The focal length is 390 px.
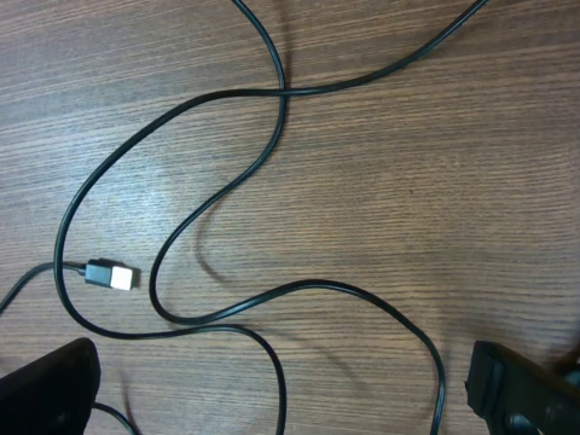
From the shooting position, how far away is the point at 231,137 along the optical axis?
0.710 ft

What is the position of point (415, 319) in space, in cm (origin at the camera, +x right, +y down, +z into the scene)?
(6.4, 5.2, 19.9)

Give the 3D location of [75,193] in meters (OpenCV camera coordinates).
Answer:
(-0.129, -0.014, 0.235)

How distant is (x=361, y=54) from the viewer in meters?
0.199

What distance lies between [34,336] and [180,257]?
12.0cm

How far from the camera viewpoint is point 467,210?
19.1 cm

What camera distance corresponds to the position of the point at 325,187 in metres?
0.206

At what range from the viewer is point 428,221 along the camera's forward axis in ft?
0.641

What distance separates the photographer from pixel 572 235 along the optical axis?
0.181 meters

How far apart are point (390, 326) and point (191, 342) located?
0.373 feet

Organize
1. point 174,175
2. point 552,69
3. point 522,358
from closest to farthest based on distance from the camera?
point 522,358
point 552,69
point 174,175

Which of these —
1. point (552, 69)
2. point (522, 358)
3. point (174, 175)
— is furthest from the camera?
point (174, 175)

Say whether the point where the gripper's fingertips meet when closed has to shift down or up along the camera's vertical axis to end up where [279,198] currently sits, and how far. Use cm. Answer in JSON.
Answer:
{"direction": "up", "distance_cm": 4.5}

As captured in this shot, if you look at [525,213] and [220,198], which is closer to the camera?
[525,213]

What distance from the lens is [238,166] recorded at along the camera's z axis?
216mm

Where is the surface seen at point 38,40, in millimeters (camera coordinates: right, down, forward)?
(-157, -111, 242)

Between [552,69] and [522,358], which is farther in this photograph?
[552,69]

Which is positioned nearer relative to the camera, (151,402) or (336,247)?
(336,247)

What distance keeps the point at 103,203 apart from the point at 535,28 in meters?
0.248

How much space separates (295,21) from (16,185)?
20.3cm

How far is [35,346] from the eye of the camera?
0.832ft

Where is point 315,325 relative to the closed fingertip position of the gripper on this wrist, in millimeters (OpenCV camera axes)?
(14, 24, 116)

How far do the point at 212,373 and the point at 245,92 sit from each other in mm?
160

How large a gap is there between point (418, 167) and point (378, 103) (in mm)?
38

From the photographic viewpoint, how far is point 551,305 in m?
0.185

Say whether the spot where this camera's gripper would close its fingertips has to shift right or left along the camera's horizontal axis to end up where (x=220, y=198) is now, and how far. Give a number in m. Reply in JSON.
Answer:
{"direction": "left", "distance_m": 0.039}

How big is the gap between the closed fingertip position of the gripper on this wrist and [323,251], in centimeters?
11.6
